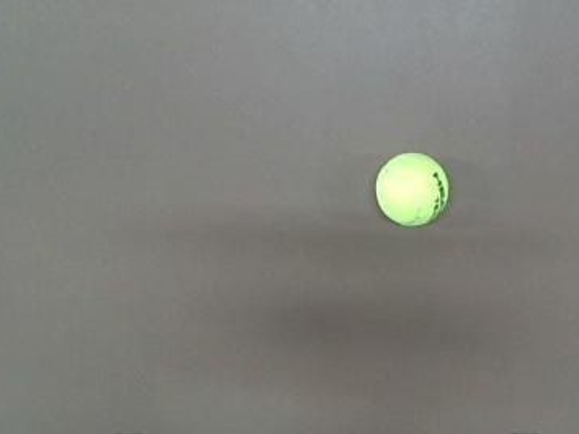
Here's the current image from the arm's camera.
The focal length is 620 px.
<question>Looking at the picture, what's the actual width of the yellow-green tennis ball (cm)? No need to be exact. Number only.</question>
<answer>6</answer>
